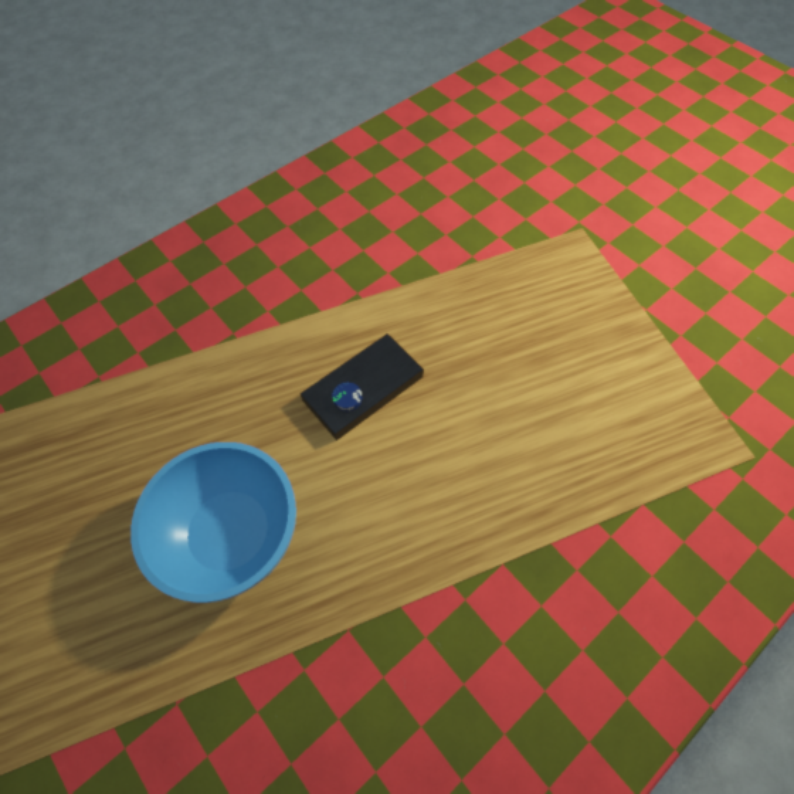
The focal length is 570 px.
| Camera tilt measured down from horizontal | 61° |
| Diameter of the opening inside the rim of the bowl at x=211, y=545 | 10.3 cm |
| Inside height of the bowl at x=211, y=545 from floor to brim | 3.5 cm |
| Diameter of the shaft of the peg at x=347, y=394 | 2.4 cm |
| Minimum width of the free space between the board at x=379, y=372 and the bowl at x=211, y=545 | 5.6 cm |
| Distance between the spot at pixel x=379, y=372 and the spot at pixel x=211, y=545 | 18.8 cm |
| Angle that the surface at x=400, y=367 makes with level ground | 0° |
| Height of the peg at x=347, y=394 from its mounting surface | 0.7 cm |
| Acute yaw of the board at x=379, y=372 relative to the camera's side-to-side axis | 40° |
